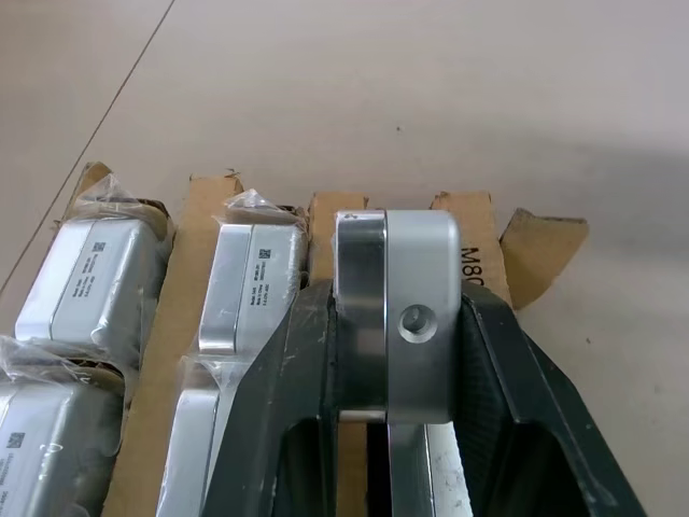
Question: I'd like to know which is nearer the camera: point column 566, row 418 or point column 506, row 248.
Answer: point column 566, row 418

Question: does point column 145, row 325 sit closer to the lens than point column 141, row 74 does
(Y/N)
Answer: Y

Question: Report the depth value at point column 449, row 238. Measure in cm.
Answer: 7.7

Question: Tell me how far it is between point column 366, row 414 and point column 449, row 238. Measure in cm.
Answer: 3.5

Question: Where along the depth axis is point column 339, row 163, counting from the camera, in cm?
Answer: 20.4

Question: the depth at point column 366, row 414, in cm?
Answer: 7.8

